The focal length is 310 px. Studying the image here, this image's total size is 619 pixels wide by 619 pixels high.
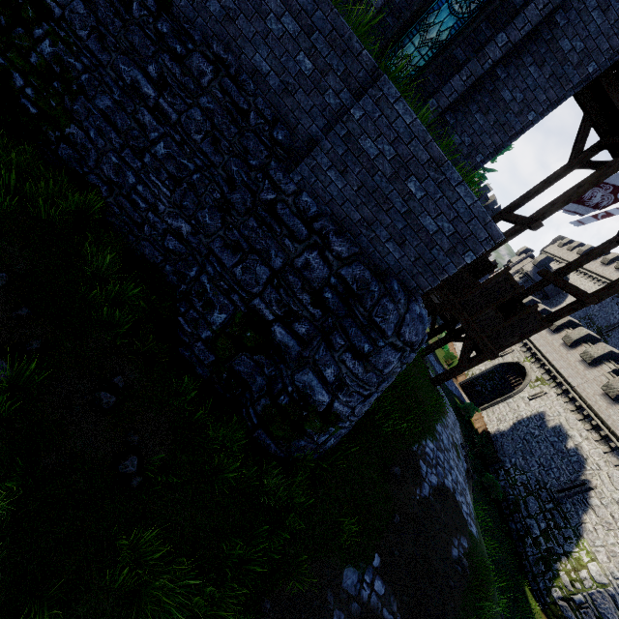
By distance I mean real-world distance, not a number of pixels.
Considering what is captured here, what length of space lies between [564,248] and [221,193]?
211 ft

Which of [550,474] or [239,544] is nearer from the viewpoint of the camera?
[239,544]

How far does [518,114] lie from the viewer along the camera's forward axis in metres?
8.46

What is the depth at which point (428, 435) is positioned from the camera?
408 inches

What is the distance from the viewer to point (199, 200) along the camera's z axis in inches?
244

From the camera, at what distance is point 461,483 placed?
10.7 m

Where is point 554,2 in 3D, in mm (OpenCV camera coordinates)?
(5722, -7166, 7223)

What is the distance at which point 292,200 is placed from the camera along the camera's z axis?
5.99m

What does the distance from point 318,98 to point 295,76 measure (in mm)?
533

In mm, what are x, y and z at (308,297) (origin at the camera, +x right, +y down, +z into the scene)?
(-30, -247, 6332)

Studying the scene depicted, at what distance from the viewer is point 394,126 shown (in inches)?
207

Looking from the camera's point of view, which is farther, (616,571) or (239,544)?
(616,571)

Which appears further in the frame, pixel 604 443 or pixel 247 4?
pixel 604 443

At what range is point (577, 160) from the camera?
12305 millimetres

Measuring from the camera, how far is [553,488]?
20234 millimetres

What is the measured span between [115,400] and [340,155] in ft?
19.2

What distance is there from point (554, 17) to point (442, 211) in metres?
6.84

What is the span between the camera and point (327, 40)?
5.10 metres

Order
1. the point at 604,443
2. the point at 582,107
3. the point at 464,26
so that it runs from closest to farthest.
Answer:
the point at 464,26 < the point at 582,107 < the point at 604,443

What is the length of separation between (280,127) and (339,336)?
410cm

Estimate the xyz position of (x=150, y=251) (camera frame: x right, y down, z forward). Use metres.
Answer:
(-3.34, -1.21, 6.50)

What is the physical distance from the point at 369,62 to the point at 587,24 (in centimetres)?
690

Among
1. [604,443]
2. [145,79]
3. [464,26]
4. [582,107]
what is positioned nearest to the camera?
[145,79]
